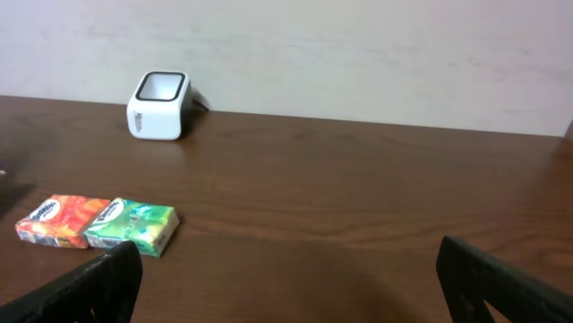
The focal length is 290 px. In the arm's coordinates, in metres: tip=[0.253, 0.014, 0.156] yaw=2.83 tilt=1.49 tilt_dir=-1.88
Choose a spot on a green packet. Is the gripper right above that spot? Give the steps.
Green packet: pixel (140, 222)
Spot straight below the gripper: below the image
Error right in the image ≈ -0.139 m
Error up in the image ≈ 0.153 m
Image right, in the arm's axes = (cos(yaw), sin(yaw)) = (cos(2.83), sin(2.83)) = (-0.952, 0.307)
Image up, in the arm's axes = (-sin(yaw), cos(yaw)) = (-0.307, -0.952)
Move = error right · image right + error up · image up = -0.139 · (-0.952, 0.307) + 0.153 · (-0.307, -0.952) = (0.085, -0.188) m
New position = tip + move = (0.253, 0.014) + (0.085, -0.188) = (0.338, -0.174) m
Distance to move = √(0.085² + (-0.188)²) = 0.206 m
Lined up (within 0.02 m)? 0.206 ≥ 0.02, so no
